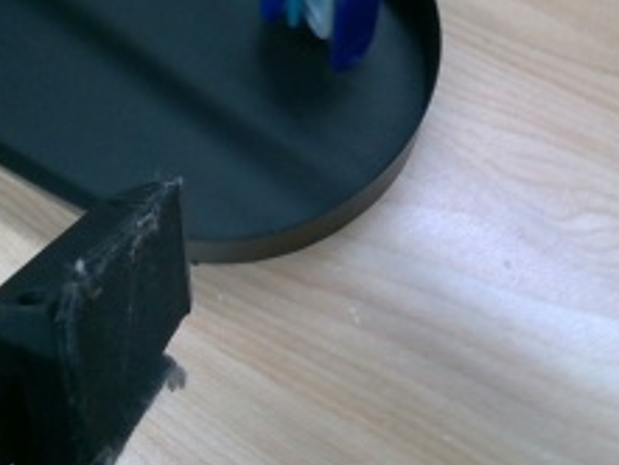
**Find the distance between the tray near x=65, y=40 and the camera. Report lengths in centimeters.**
23.9

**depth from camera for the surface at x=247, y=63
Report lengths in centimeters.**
23.4

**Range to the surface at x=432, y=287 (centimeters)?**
21.1

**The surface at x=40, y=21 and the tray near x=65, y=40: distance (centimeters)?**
1.4

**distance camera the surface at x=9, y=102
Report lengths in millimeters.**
232

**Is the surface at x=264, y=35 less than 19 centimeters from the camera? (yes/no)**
no

